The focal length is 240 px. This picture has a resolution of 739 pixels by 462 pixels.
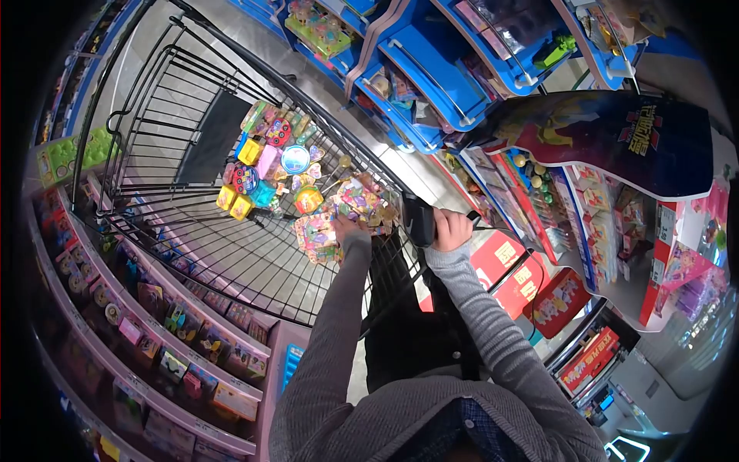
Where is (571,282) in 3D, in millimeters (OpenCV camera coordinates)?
(820, 218, 779)

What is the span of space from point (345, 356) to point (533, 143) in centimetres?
56.5

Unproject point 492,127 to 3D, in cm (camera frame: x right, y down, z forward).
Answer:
(34.5, -33.2, 63.9)

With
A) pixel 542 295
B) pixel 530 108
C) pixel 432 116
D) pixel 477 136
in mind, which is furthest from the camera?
pixel 542 295

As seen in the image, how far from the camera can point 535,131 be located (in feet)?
1.491

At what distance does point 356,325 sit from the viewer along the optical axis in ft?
1.351

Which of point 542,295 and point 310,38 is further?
point 542,295

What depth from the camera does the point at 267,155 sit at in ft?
2.001

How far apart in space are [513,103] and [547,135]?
1.039 feet

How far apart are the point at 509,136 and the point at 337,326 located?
61.3cm

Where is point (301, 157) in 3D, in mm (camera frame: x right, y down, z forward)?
(-247, -227, 659)

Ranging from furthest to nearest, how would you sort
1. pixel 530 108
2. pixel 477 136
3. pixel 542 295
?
pixel 542 295
pixel 477 136
pixel 530 108

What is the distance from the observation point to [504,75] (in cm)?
30.6

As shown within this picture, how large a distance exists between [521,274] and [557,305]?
0.970m

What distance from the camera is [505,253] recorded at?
5.022 ft

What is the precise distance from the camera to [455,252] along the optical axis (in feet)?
1.345

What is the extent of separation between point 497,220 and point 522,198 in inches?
24.03

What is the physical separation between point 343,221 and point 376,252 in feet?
0.531

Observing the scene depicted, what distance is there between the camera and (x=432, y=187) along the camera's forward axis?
1.306 metres

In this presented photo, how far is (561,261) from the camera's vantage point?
77.3 cm

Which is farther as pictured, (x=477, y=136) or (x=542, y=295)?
(x=542, y=295)

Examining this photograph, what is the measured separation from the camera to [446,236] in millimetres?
392
